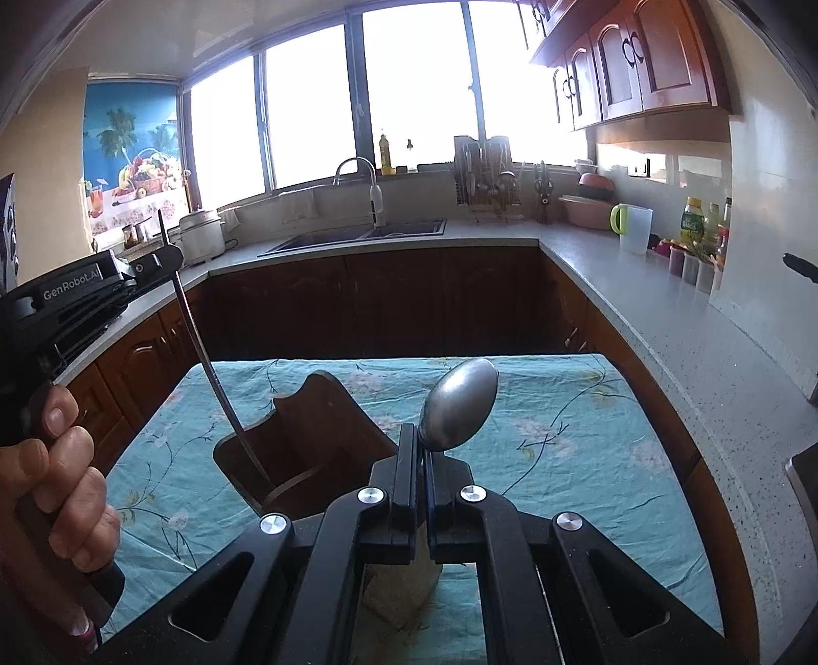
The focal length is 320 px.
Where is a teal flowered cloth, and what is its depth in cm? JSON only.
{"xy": [566, 435], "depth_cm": 33.4}
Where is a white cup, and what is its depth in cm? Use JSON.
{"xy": [629, 220], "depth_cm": 79.5}
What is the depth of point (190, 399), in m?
0.454
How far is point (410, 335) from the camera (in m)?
1.273
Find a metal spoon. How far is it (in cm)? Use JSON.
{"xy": [458, 405], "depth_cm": 10.0}
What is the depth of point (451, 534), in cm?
7.0
